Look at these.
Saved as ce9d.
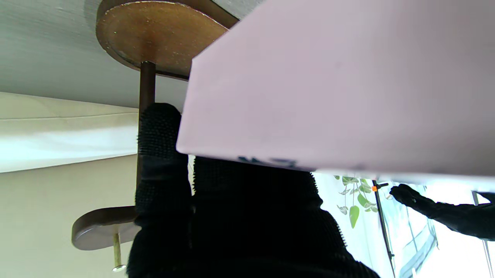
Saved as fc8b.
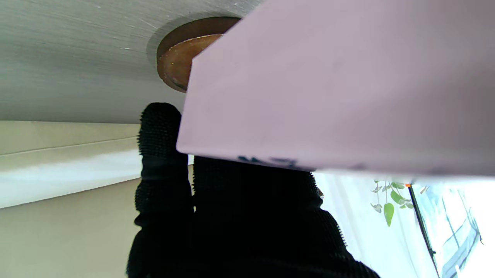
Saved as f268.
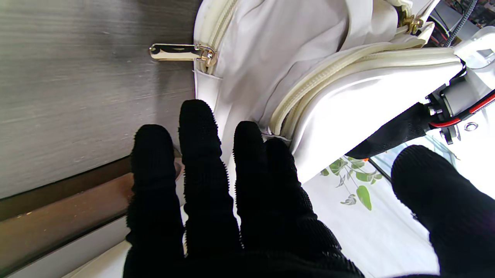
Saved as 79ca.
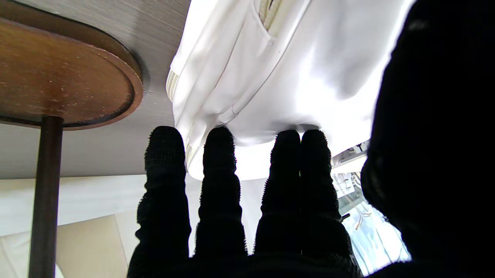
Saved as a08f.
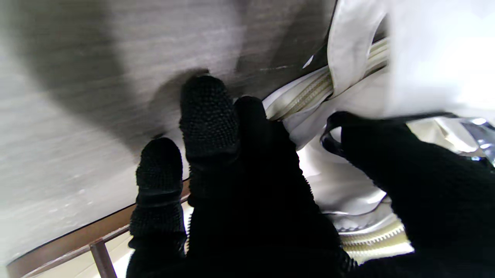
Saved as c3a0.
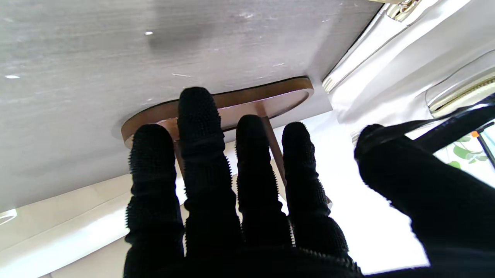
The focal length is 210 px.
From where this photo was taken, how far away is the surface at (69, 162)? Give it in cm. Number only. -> 24.6
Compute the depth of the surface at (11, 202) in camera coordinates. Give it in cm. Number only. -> 32.0
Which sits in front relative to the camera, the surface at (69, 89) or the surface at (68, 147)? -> surface at (69, 89)
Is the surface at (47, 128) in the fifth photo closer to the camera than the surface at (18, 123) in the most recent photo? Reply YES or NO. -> YES.
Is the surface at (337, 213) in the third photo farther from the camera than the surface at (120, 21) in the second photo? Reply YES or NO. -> YES.
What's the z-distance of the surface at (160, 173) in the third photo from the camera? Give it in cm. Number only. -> 9.3
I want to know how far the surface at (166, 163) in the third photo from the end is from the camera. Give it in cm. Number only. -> 9.9
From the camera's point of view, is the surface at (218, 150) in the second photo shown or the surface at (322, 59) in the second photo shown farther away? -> surface at (218, 150) in the second photo shown
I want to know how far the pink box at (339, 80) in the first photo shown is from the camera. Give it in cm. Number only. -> 6.0
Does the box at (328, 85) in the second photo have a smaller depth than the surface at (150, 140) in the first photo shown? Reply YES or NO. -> YES.
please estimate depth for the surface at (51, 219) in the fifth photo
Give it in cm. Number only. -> 11.9
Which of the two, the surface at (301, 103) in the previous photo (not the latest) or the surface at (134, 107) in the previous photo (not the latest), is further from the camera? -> surface at (301, 103) in the previous photo (not the latest)
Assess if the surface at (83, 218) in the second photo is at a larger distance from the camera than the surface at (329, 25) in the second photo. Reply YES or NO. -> YES.
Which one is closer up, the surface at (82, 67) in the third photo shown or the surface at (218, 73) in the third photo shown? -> surface at (82, 67) in the third photo shown
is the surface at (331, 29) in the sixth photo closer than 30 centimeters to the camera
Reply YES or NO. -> YES.
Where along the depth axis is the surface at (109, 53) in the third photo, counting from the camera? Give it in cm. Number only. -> 11.0
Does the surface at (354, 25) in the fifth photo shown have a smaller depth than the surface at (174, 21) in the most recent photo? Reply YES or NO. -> YES.
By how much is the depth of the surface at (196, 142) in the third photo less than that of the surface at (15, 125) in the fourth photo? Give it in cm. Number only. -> 8.1
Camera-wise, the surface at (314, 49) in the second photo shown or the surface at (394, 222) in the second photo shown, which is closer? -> surface at (314, 49) in the second photo shown
